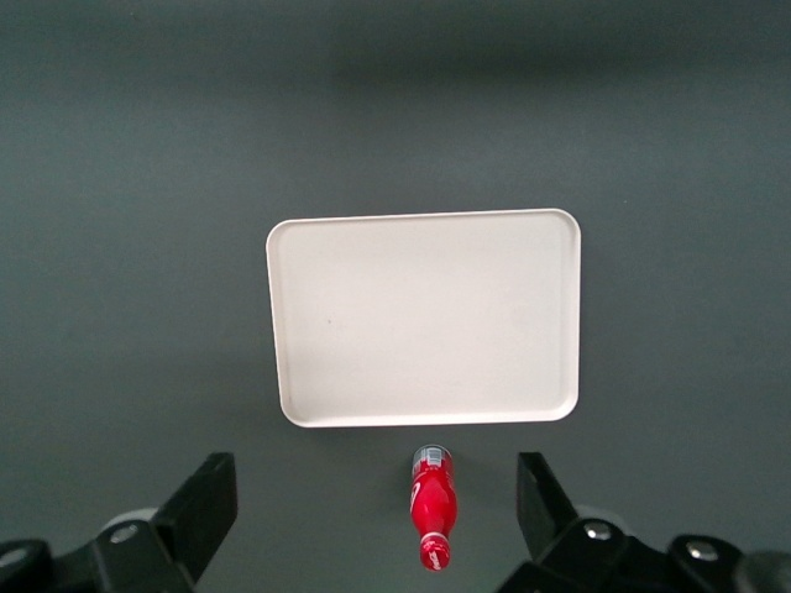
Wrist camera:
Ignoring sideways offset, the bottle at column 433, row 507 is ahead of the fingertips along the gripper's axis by 0.324 m.
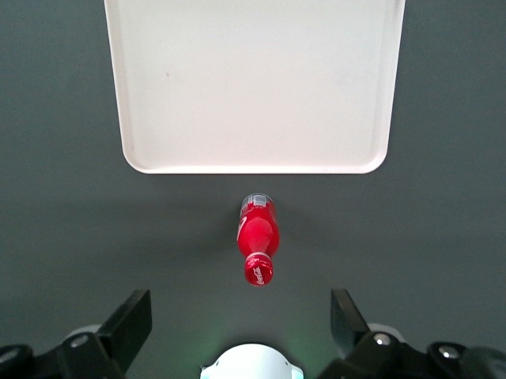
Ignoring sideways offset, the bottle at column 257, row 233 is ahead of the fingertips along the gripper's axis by 0.189 m.
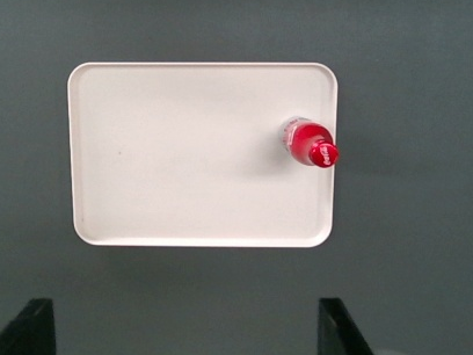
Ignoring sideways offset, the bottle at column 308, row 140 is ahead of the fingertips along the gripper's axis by 0.347 m.
